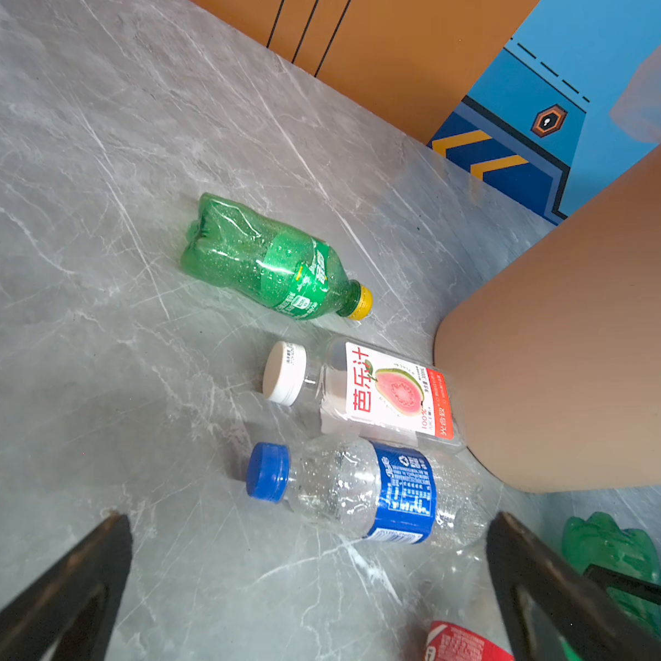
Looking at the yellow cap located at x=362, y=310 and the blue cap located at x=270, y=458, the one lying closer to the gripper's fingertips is the blue cap.
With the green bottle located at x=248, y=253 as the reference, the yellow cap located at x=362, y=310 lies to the right in the picture.
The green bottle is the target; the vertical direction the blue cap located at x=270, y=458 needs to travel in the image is up.
